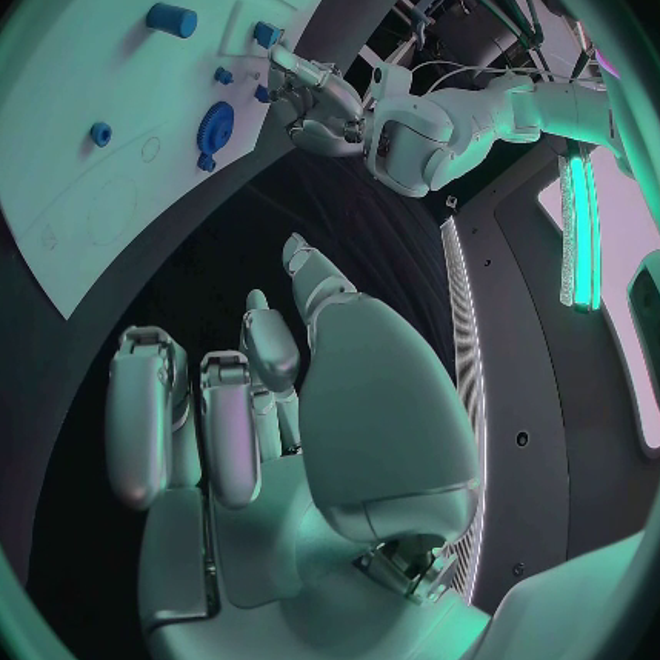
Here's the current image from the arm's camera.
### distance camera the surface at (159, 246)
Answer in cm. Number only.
24.3

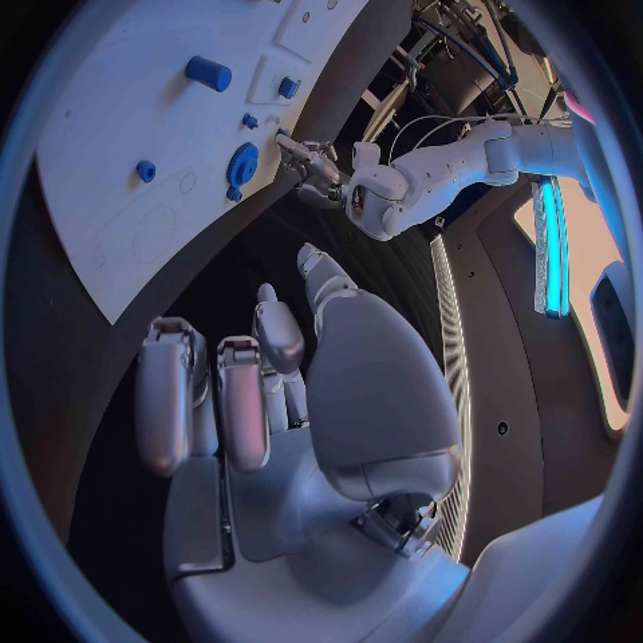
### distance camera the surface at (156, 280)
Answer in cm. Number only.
19.6

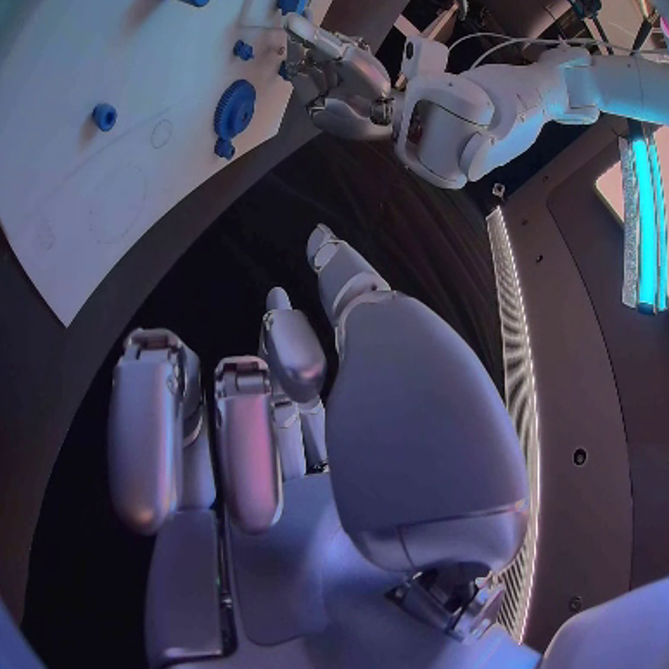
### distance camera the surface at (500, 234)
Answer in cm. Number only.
199.6

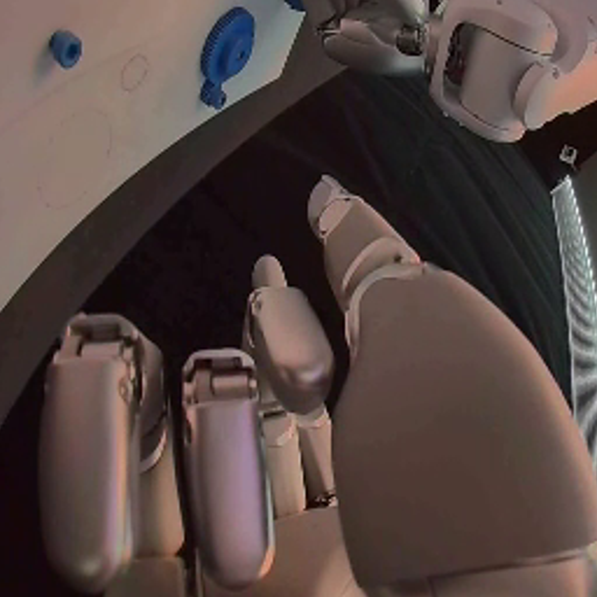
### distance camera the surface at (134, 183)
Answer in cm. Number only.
28.1

